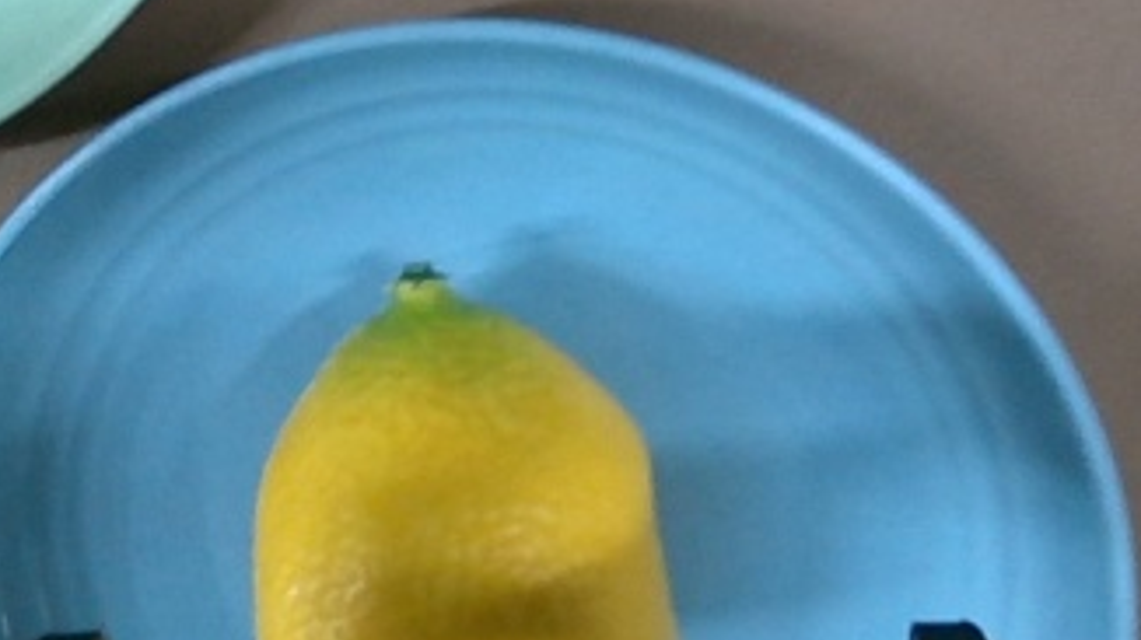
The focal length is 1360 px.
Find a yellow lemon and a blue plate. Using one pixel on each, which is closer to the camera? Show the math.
Yellow lemon: at (474, 589), depth ≈ 16.8 cm
Blue plate: at (873, 361), depth ≈ 21.2 cm
Compare the depths: 16.8 < 21.2
Closer to the camera: yellow lemon
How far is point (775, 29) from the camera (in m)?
0.211
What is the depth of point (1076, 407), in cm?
19.1
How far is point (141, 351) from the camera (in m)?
0.223
